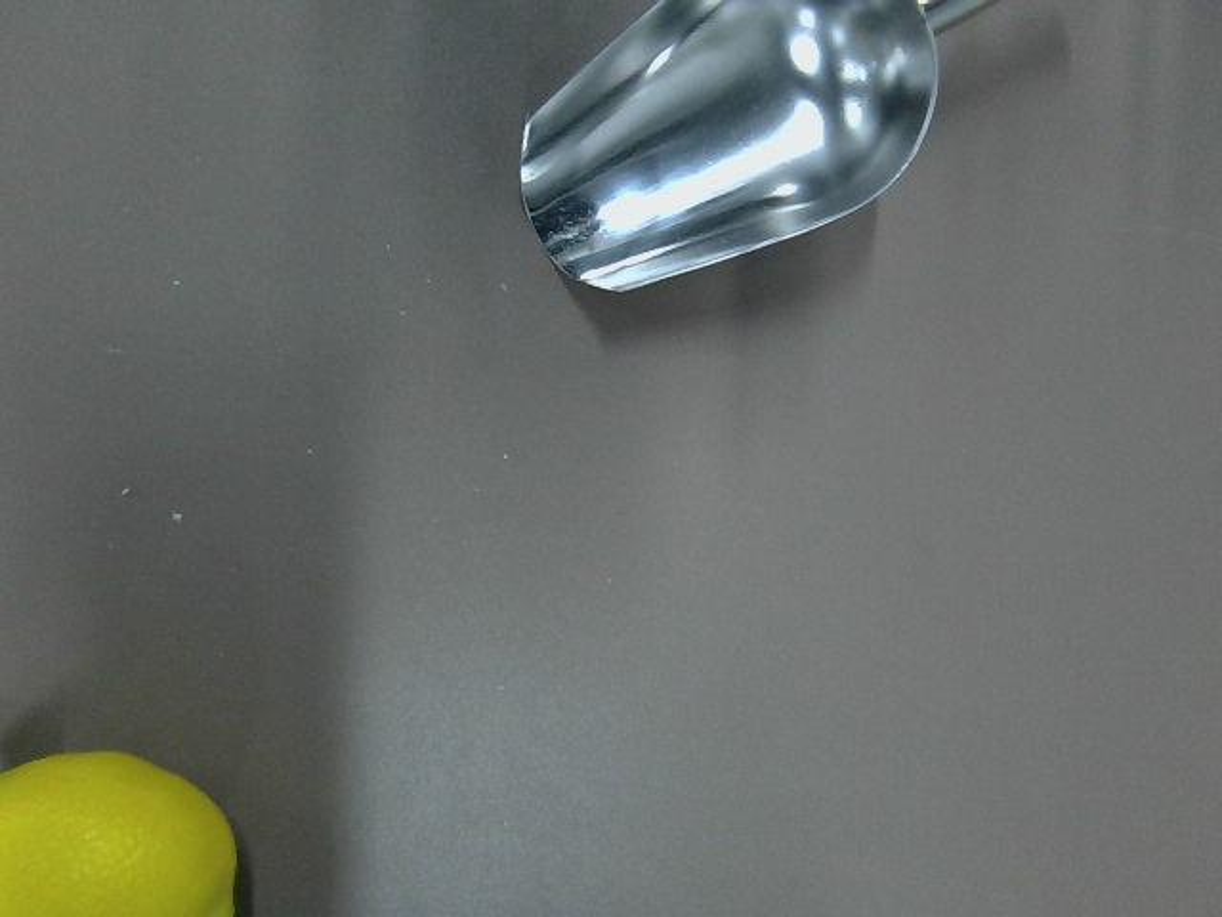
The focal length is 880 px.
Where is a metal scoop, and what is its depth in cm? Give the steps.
Pixel: (732, 125)
Edges: (521, 187), (934, 49)
Size in pixels = √((934 − 521)² + (187 − 49)²) = 435 px
Actual size ≈ 14.8 cm
Distance from the camera = focal length × actual size ÷ size in pixels = 880 × 14.8 ÷ 435 = 29.9 cm
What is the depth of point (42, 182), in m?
0.308
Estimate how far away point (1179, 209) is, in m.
0.361
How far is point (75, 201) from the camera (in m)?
0.309
